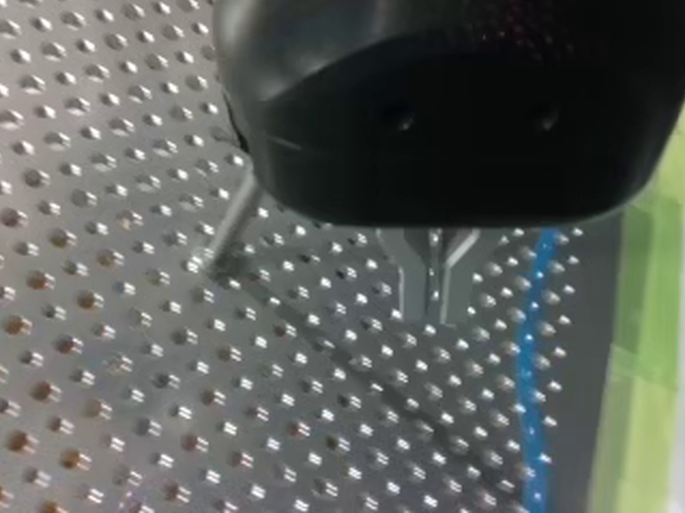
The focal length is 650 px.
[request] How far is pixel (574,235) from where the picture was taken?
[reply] 0.390 m
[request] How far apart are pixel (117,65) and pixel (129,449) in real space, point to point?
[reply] 0.176 m
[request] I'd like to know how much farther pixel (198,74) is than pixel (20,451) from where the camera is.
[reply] 0.079 m
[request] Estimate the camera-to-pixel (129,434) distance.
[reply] 0.267 m
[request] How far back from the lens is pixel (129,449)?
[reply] 0.265 m
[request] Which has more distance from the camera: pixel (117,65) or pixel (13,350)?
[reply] pixel (117,65)
